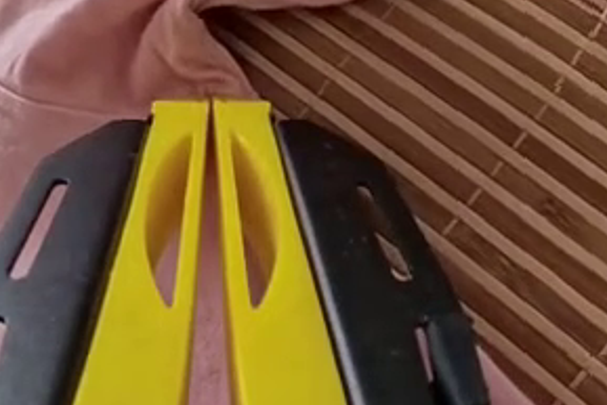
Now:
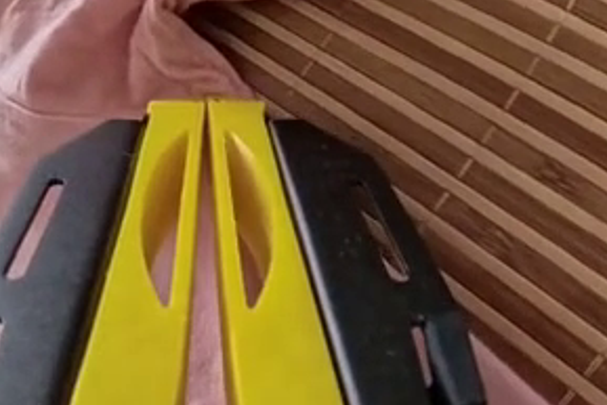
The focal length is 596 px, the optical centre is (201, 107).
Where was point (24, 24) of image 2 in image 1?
[10, 3]
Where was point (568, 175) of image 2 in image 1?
[565, 212]
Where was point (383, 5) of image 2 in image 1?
[402, 35]
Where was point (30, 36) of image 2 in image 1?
[18, 18]
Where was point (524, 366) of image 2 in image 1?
[516, 376]
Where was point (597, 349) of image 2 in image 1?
[582, 365]
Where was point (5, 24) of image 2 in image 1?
out of view
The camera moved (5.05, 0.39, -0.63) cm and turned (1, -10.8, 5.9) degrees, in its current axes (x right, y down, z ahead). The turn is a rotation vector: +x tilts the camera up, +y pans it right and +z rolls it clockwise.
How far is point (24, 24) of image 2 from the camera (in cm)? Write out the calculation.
In image 1: (10, 3)
Lens distortion: too large to triangulate
Depth ≈ 31.1 cm
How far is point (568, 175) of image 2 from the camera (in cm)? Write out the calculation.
In image 1: (565, 212)
Lens distortion: too large to triangulate
Depth ≈ 16.3 cm
